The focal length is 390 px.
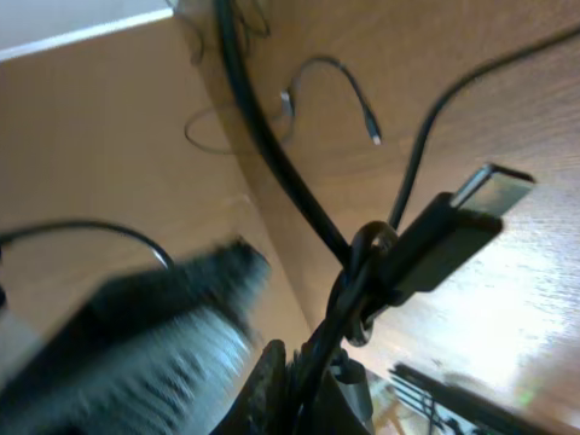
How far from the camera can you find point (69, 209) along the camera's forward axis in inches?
30.17

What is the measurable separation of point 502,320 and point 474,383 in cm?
13.3

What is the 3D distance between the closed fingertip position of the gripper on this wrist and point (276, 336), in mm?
879

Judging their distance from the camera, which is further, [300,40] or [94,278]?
[94,278]

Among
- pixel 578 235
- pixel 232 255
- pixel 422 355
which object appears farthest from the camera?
pixel 422 355

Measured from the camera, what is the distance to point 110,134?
79.1 cm

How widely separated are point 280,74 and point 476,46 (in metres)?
0.318

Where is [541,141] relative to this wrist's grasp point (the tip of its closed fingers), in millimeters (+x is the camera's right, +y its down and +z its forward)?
(180, -89, 182)

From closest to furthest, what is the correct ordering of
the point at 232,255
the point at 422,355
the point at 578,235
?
the point at 232,255
the point at 578,235
the point at 422,355

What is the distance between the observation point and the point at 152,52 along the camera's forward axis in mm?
817

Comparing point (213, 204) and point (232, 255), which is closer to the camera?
point (232, 255)

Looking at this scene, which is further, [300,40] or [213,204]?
[213,204]

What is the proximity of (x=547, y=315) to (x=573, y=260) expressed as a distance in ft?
0.228

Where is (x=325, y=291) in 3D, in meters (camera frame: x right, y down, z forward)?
(0.071, 0.147, 0.774)

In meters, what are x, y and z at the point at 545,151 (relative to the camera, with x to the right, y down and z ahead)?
(0.185, -0.048, 0.278)

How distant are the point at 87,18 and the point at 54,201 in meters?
0.347

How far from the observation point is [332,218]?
0.608 metres

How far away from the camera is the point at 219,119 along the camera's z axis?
34.08 inches

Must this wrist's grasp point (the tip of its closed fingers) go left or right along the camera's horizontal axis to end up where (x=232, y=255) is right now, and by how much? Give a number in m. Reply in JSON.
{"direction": "left", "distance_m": 0.022}

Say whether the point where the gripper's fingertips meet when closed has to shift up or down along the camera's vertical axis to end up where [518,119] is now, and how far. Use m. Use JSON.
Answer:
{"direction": "up", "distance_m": 0.108}

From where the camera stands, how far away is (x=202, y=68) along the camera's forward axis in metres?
0.824

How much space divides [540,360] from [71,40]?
907 millimetres

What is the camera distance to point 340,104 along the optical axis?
467mm

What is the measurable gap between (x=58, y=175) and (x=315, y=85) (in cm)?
55.3

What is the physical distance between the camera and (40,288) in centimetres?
74.8

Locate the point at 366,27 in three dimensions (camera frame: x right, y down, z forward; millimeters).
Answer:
(75, -184, 377)

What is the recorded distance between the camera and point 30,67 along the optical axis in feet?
2.421
